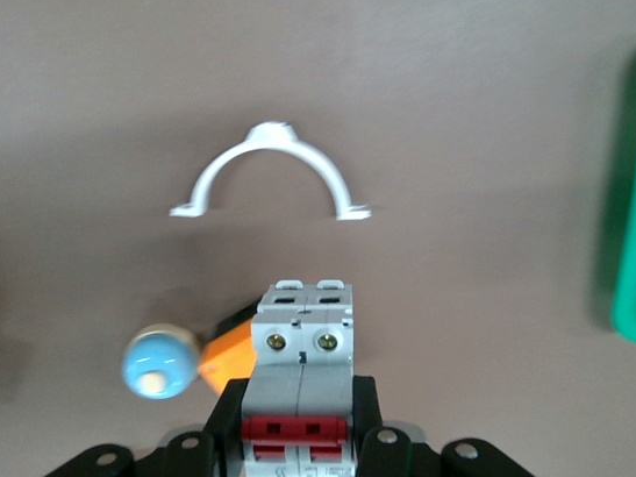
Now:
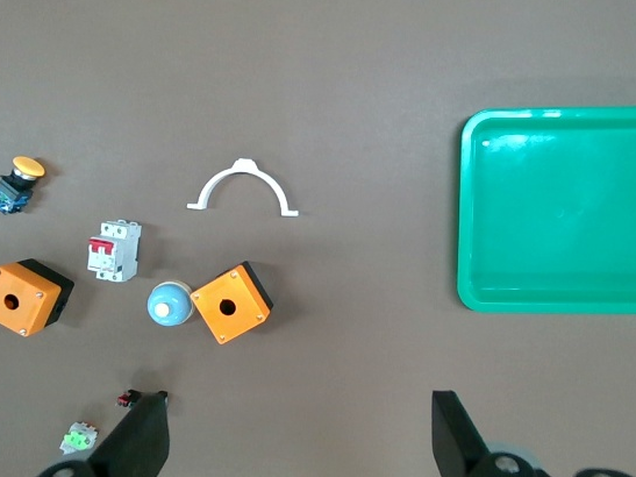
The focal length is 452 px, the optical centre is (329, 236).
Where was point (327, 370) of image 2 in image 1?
[405, 425]
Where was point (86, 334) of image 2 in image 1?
[28, 411]
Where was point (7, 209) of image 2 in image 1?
out of view
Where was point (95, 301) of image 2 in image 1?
[34, 364]
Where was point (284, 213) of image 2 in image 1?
[342, 211]
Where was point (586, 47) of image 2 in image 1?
out of view
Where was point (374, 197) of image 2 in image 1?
[489, 175]
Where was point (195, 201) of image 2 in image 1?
[186, 202]
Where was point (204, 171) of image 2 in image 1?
[195, 145]
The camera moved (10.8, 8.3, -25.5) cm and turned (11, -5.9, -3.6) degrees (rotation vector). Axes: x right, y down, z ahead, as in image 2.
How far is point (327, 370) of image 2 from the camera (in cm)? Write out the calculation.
Match in image 1: (405, 425)
Lens distortion: small
With the camera's turn undone = (405, 425) rotated by (-11, 5.9, 3.6) degrees = (449, 550)
Parallax in y = 550 - 370 = 180 px
Pixels from centre = 550 - 236 = 314 px
Depth = (focal length * move down - pixels from centre * move ahead) / parallax = (452 * 8.3 - 314 * (-25.5)) / 180 = (3751.6 - (-8007)) / 180 = 11758.6 / 180 = 65.3 cm
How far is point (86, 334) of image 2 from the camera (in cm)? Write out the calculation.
Match in image 1: (28, 411)
Lens distortion: small
With the camera's turn undone = (28, 411) rotated by (-11, 5.9, 3.6) degrees = (54, 485)
Parallax in y = 485 - 334 = 151 px
Pixels from centre = 485 - 236 = 249 px
Depth = (focal length * move down - pixels from centre * move ahead) / parallax = (452 * 8.3 - 249 * (-25.5)) / 151 = (3751.6 - (-6349.5)) / 151 = 10101.1 / 151 = 66.9 cm
